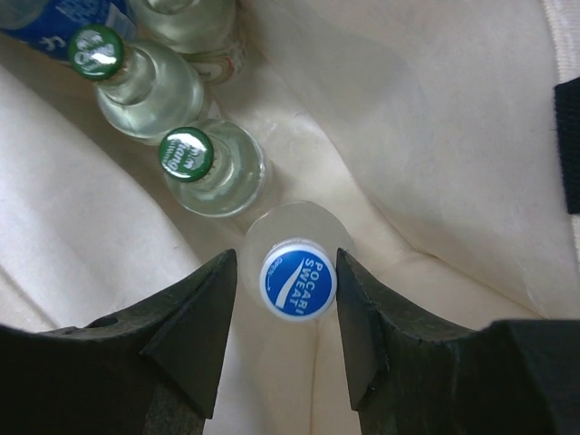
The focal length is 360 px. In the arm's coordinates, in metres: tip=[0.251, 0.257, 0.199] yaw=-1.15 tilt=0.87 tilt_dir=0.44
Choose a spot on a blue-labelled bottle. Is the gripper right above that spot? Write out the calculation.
Blue-labelled bottle: pixel (45, 24)
Where the gripper would land: (284, 259)
Error right in the image ≈ -0.126 m
Error up in the image ≈ 0.118 m
Image right, in the arm's axes = (cos(yaw), sin(yaw)) = (cos(-1.15), sin(-1.15)) = (0.408, -0.913)
Image up, in the arm's axes = (-sin(yaw), cos(yaw)) = (0.913, 0.408)
Move = error right × image right + error up × image up = -0.126 × (0.408, -0.913) + 0.118 × (0.913, 0.408) = (0.056, 0.163) m
Target = tip + move = (0.251, 0.257) + (0.056, 0.163) = (0.307, 0.420) m
Length of the move = √(0.056² + 0.163²) = 0.172 m
Lined up (within 0.02 m)? 0.172 ≥ 0.02, so no
